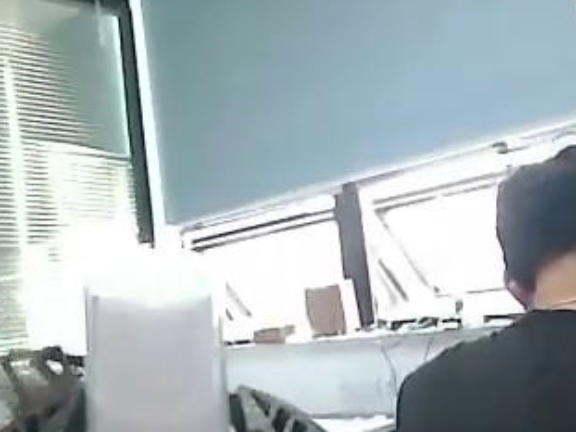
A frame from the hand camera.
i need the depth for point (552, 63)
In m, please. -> Estimated at 2.34 m.
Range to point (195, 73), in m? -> 3.16 m, roughly.
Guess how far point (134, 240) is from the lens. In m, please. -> It's roughly 3.44 m from the lens.
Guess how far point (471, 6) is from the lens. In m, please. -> The depth is 2.48 m.
